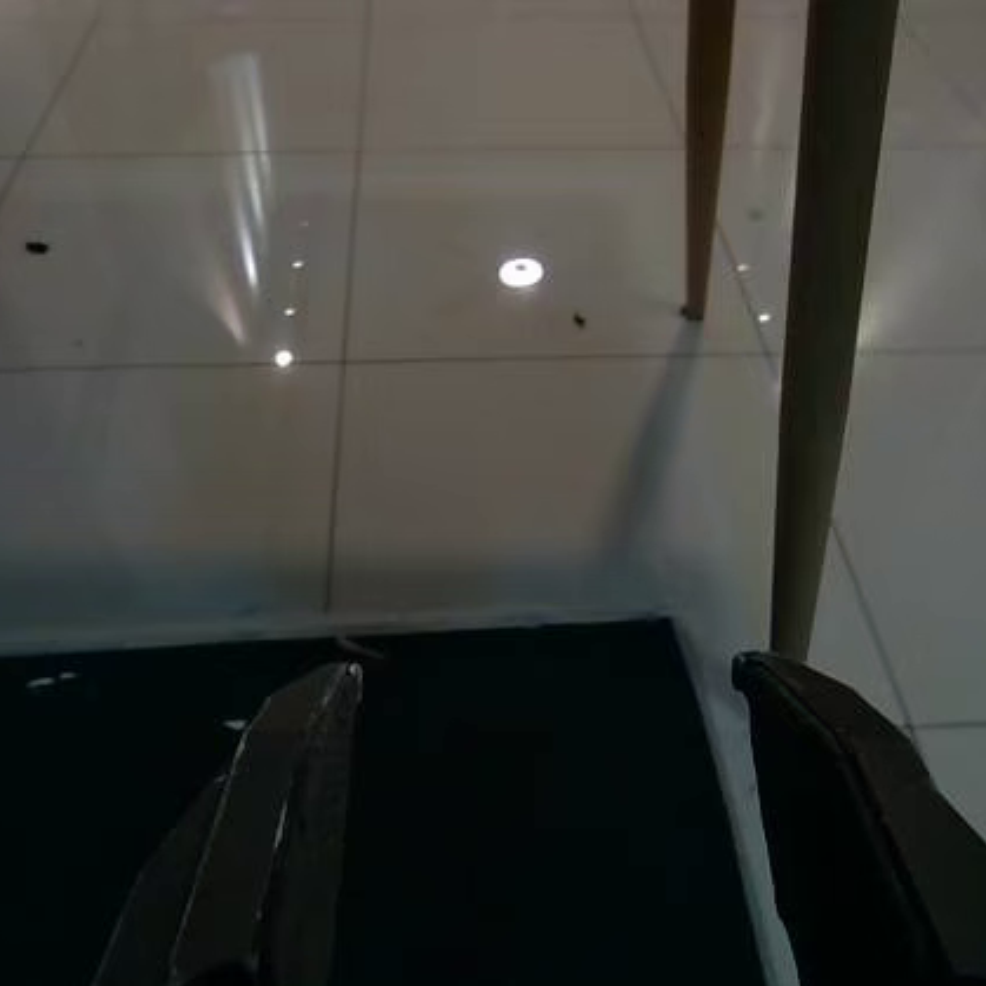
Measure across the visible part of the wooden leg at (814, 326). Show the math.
Physical span: about 4.6 cm
Edge pixels: (787, 324), (857, 331)
Span in the image = sqrt((857 - 787)^2 + (331 - 324)^2) = 70 px
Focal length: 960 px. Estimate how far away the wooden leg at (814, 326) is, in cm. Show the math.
Depth = focal length * physical span / span in the image = 960 * 4.6 / 70 = 63.1 cm
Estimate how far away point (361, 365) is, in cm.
128.2
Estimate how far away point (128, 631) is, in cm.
99.3
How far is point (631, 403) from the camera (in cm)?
123.1
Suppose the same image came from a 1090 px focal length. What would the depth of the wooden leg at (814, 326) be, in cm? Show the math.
Depth = focal length * physical span / span in the image = 1090 * 4.6 / 70 = 71.6 cm
